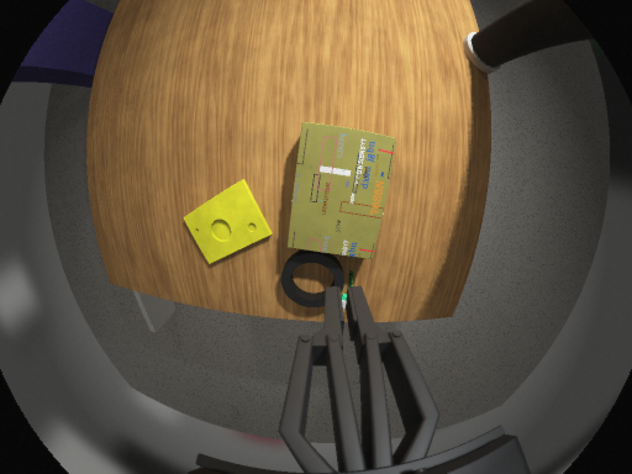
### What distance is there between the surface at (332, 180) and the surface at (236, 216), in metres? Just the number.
0.17

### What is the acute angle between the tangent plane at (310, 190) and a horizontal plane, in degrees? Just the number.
0

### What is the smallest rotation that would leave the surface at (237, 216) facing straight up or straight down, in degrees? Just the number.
0

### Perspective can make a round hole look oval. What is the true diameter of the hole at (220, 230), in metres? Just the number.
0.04

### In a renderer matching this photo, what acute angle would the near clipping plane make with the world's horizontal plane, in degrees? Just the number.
19

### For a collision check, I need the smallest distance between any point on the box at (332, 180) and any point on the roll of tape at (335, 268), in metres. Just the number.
0.01

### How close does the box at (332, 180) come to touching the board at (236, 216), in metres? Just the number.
0.03

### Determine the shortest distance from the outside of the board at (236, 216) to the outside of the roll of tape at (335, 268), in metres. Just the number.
0.05

